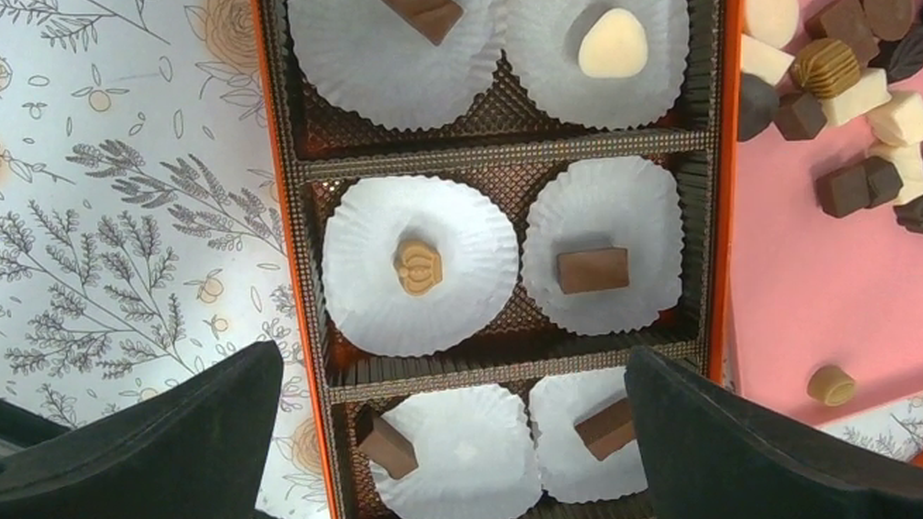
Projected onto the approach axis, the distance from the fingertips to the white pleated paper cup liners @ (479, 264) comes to 5 in.
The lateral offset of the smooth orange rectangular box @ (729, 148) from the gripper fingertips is 5 in to the right.
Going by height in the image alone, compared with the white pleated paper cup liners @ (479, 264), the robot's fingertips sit lower.
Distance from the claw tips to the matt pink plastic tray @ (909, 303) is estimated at 14 in.
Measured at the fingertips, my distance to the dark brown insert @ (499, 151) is 6 in.
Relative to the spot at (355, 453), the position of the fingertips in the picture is higher.
